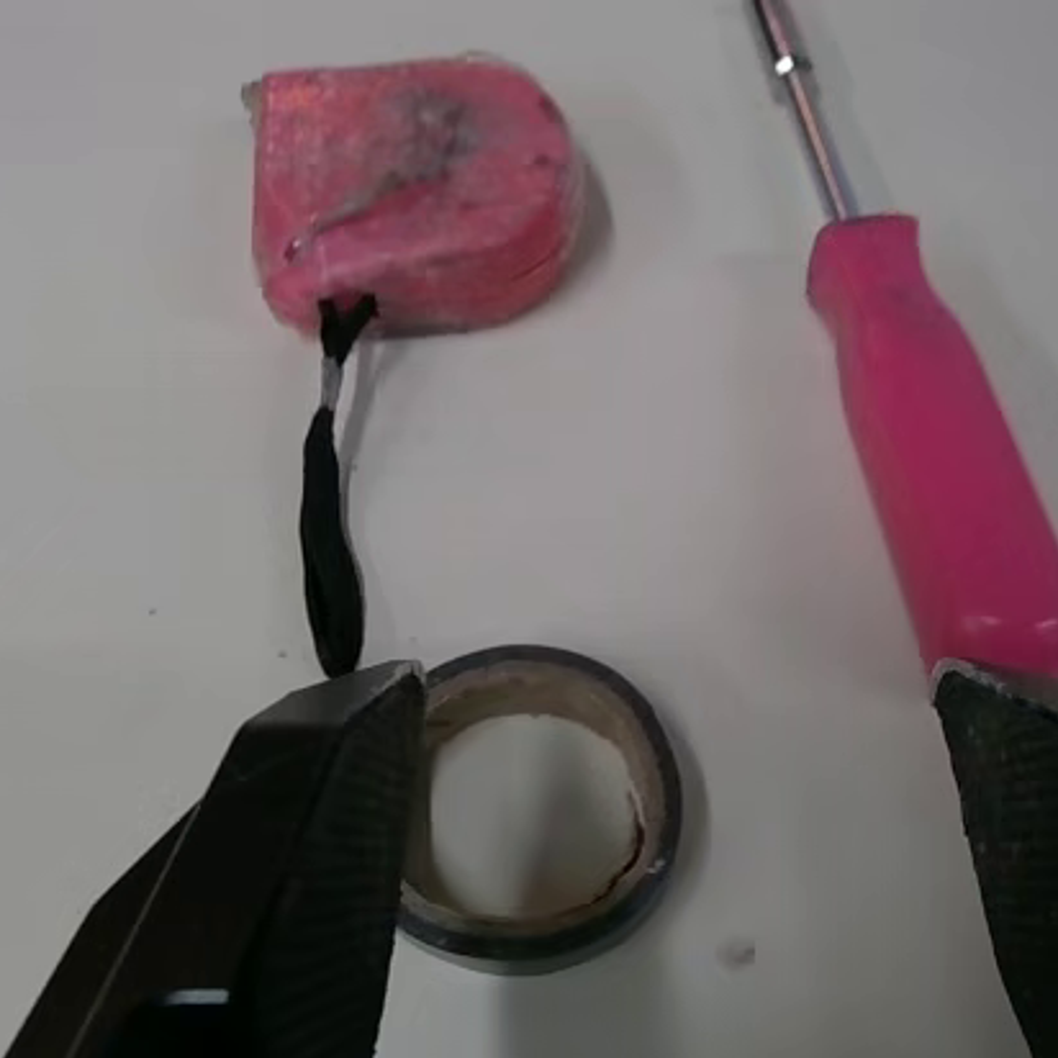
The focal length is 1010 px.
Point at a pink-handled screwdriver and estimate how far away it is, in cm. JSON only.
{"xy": [936, 466], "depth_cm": 13.8}
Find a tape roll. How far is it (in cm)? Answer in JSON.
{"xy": [532, 943], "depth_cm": 11.5}
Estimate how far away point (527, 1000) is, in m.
0.12
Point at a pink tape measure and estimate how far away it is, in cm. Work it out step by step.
Pixel: (409, 193)
Opposite edges: (252, 207), (580, 186)
Span in the image = √((580 − 252)² + (207 − 186)²) = 329 px
Physical span ≈ 5.6 cm
Depth = focal length × physical span ÷ span in the image = 1010 × 5.6 ÷ 329 = 17.2 cm
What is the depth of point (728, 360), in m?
0.17
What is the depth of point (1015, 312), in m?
0.17
